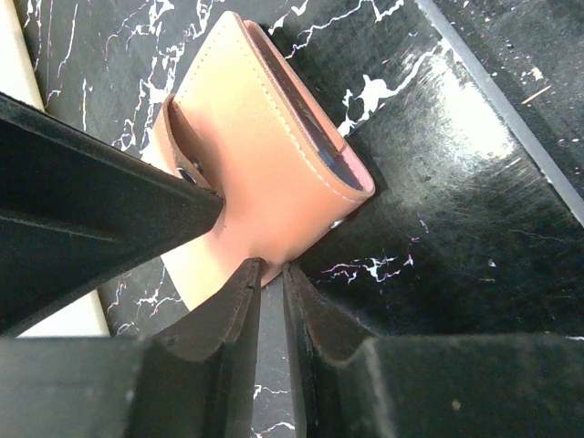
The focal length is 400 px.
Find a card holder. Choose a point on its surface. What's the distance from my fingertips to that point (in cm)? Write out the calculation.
Where the fingertips would meet: at (270, 269), depth ≈ 14.9 cm
Card holder: at (247, 137), depth ≈ 13.0 cm
Forward = object depth − fingertip depth = 13.0 − 14.9 = -1.9 cm
Right of the fingertips ≈ -0.7 cm
Down from the fingertips ≈ -4.6 cm
Total distance = √(forward² + right² + down²) = √((-1.9)² + (-0.7)² + (-4.6)²) = 5.0 cm
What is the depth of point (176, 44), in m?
0.167
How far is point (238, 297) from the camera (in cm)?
10.3
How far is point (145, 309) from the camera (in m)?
0.243
